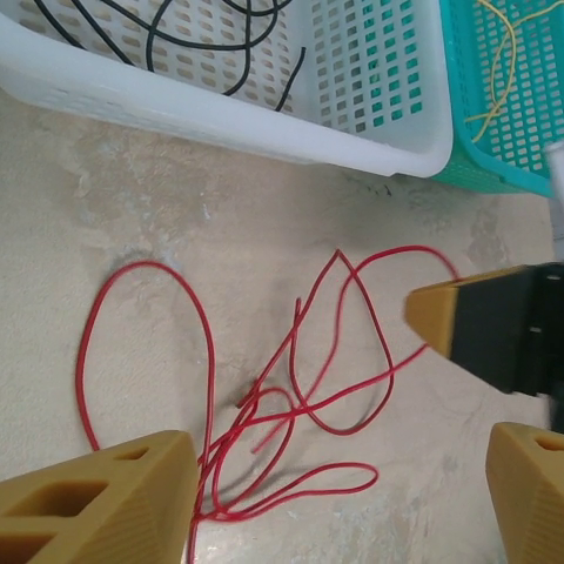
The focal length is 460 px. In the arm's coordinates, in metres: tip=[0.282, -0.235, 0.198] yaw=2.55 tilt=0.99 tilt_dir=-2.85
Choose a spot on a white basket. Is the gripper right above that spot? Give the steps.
White basket: pixel (368, 106)
Where the gripper would land: (77, 413)
Error right in the picture ≈ 0.139 m
Error up in the picture ≈ 0.204 m
Picture right, in the arm's axes = (cos(yaw), sin(yaw)) = (cos(2.55), sin(2.55)) = (-0.830, 0.558)
Picture up, in the arm's axes = (-sin(yaw), cos(yaw)) = (-0.558, -0.830)
Move = error right * picture right + error up * picture up = 0.139 * (-0.830, 0.558) + 0.204 * (-0.558, -0.830) = (-0.229, -0.092) m
Target = tip + move = (0.282, -0.235) + (-0.229, -0.092) = (0.053, -0.327) m
Distance to move = sqrt((-0.229)^2 + (-0.092)^2) = 0.247 m
Lined up (within 0.02 m)? 0.247 >= 0.02, so no
